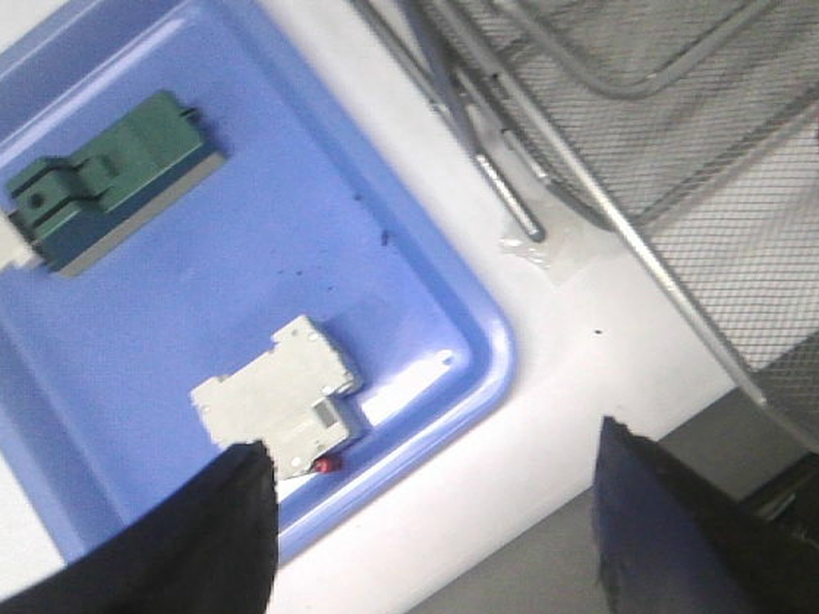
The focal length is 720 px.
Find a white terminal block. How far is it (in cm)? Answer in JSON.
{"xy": [279, 402], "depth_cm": 36.3}
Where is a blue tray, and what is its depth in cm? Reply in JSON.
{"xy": [84, 367], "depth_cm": 41.8}
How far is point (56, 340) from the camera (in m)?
0.422
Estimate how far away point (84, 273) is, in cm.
42.5
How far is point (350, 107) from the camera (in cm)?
42.2
